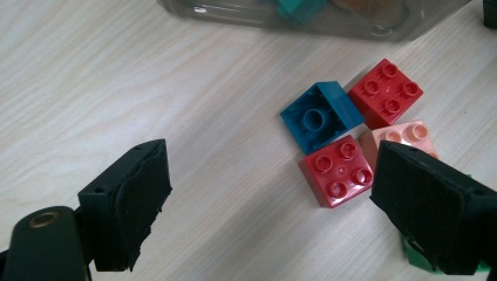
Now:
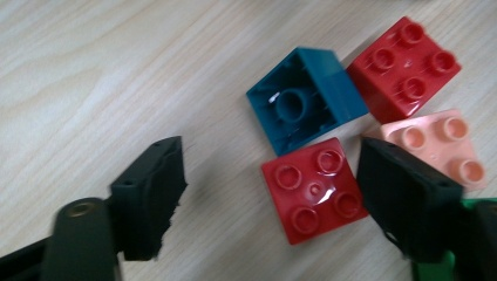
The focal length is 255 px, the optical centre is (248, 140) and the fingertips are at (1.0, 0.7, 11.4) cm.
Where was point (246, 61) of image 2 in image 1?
[277, 88]
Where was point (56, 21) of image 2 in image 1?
[140, 61]
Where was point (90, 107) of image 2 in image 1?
[166, 120]
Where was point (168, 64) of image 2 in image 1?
[221, 90]
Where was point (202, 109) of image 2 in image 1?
[246, 122]
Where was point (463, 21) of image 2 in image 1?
[426, 59]
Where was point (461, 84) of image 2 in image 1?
[426, 103]
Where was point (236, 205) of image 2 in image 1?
[275, 187]
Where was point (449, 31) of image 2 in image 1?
[417, 66]
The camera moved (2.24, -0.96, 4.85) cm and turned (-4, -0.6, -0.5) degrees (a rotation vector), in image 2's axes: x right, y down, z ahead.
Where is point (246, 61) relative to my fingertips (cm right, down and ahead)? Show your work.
Same point in image 1: (277, 88)
Lens distortion: small
Corrected for the turn = (277, 88) rotated by (4, 0.6, 0.5) degrees = (281, 69)
Disparity in x = 281 − 246 = 35 px
Pixels from centre = 281 − 248 = 33 px
Depth = (focal length × move right − pixels from centre × move ahead) / disparity = (255 × 2.24 − 33 × 4.85) / 35 = (571.2 − 160.05) / 35 = 411.15 / 35 = 11.7 cm
Right of the camera = (x − centre x) × depth / focal length = (246 − 248) × 11.7 / 255 = -0.1 cm
Down from the camera = (y − centre y) × depth / focal length = (61 − 140) × 11.7 / 255 = -3.6 cm
Offset = (right, down, depth) − fingertips = (-0.1, -3.6, 11.7) − (1.0, 0.7, 11.4) = (-1.1, -4.3, 0.3) cm
Between the fingers? no
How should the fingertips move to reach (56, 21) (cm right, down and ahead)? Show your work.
Same point in image 1: (140, 61)
Lens distortion: small
Corrected for the turn = (140, 61) rotated by (4, 0.6, 0.5) degrees = (141, 40)
Disparity in x = 141 − 56 = 85 px
Pixels from centre = 141 − 248 = -107 px
Depth = (focal length × move right − pixels from centre × move ahead) / disparity = (255 × 2.24 − (-107) × 4.85) / 85 = (571.2 − (-518.95)) / 85 = 1090.15 / 85 = 12.8 cm
Right of the camera = (x − centre x) × depth / focal length = (56 − 248) × 12.8 / 255 = -9.6 cm
Down from the camera = (y − centre y) × depth / focal length = (21 − 140) × 12.8 / 255 = -6.0 cm
Offset = (right, down, depth) − fingertips = (-9.6, -6.0, 12.8) − (1.0, 0.7, 11.4) = (-10.6, -6.7, 1.4) cm
Between the fingers? no
